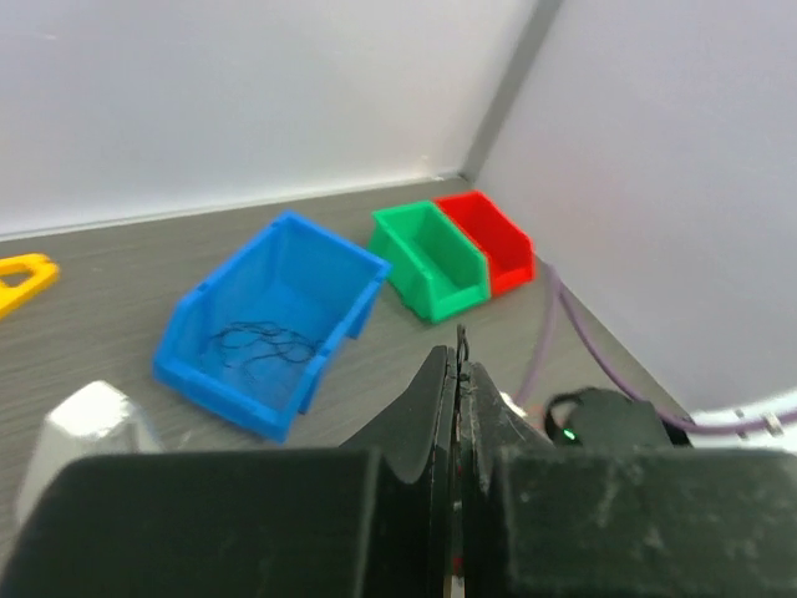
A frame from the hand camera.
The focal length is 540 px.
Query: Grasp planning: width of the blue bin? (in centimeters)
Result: Something like 15.4cm.
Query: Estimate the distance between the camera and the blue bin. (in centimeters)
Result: Roughly 67.3cm from the viewpoint.
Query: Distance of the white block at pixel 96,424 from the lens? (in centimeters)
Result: Estimated at 34.2cm.
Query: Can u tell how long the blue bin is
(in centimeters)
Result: It measures roughly 24.9cm.
